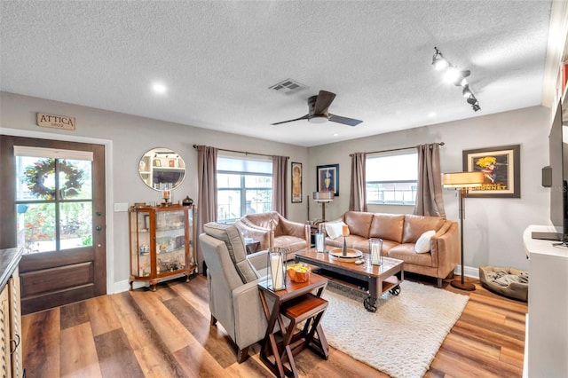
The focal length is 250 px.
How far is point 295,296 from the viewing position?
6.54 ft

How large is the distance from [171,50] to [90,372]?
2.61 metres

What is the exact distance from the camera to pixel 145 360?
2.04 meters

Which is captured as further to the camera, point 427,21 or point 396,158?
point 396,158

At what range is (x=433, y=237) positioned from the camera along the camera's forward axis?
347cm

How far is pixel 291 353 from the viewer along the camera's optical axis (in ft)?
6.19

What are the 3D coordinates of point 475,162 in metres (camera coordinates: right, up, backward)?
(3.00, 0.41, -3.87)

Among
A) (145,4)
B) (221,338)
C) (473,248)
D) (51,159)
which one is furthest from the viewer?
(473,248)

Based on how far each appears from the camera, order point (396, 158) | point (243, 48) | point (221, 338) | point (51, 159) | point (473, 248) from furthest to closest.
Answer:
point (396, 158) → point (473, 248) → point (51, 159) → point (221, 338) → point (243, 48)

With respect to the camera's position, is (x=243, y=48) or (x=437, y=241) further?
(x=437, y=241)

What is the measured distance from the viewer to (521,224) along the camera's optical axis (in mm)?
3496

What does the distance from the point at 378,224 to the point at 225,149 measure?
317 cm

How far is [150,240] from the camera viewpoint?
350cm

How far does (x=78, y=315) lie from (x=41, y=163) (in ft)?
6.10

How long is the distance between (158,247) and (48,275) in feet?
3.97

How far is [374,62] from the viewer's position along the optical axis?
7.12 ft

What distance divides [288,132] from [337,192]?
6.22 feet

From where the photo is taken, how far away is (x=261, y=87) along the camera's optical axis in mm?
2672

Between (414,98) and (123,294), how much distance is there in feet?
15.1

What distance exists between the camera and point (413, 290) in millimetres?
3311

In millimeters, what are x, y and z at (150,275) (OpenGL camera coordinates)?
(-1895, -1228, -3498)

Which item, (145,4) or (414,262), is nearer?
(145,4)

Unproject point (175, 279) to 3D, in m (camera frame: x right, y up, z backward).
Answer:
(-1.71, -1.43, -3.87)
